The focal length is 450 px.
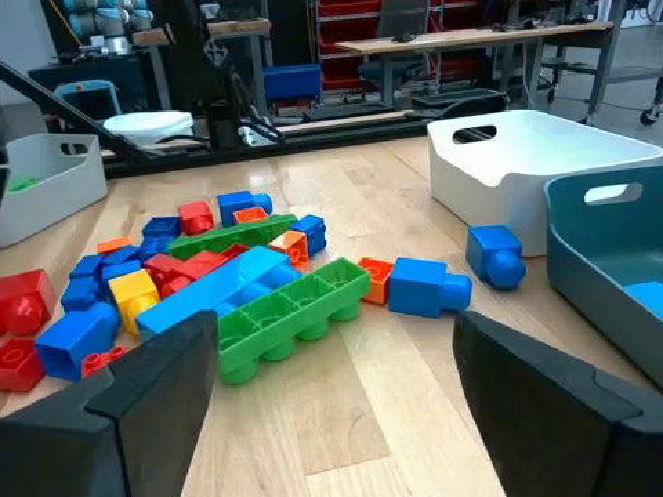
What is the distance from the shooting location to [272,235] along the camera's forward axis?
0.433 m

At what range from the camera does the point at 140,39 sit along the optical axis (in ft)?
8.620

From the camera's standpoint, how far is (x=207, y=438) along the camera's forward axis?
25.6 centimetres

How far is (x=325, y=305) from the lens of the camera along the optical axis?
1.030 feet

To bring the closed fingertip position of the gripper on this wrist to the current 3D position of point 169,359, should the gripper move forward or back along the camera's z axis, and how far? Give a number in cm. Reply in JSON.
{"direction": "back", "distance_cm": 3.4}

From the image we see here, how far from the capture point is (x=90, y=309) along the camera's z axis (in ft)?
1.060

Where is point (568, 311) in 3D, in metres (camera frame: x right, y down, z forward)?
(0.177, 0.047, 0.348)

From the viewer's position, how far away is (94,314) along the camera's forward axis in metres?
0.316

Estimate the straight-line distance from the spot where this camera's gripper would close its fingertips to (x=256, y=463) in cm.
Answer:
17.0

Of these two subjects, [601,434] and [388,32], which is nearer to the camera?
[601,434]

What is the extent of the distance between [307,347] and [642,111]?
14.495 feet

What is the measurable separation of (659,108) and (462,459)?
4.395m

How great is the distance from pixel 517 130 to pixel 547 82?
4703 mm

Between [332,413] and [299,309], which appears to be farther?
[299,309]

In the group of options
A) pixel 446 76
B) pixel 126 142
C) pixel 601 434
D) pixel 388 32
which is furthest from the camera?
pixel 446 76

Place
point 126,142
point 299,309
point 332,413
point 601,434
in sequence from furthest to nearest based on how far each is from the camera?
point 126,142 > point 299,309 > point 332,413 > point 601,434

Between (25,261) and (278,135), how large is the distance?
17.34 inches

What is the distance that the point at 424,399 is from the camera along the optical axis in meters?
0.277

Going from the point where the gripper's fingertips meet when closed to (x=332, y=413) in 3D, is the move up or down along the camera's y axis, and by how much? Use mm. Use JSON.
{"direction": "down", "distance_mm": 81}

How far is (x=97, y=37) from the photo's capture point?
2714 millimetres

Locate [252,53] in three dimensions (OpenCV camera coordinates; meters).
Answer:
(-0.606, -1.478, 3.331)

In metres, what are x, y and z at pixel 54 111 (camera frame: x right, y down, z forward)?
(-0.422, -0.210, 0.643)

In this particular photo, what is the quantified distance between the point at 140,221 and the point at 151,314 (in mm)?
267

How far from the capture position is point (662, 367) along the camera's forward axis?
0.874 feet

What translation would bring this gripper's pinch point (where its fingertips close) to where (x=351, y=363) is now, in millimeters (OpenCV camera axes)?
(12, 59, 197)

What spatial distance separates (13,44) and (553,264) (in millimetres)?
5484

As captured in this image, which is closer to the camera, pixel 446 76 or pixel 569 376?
pixel 569 376
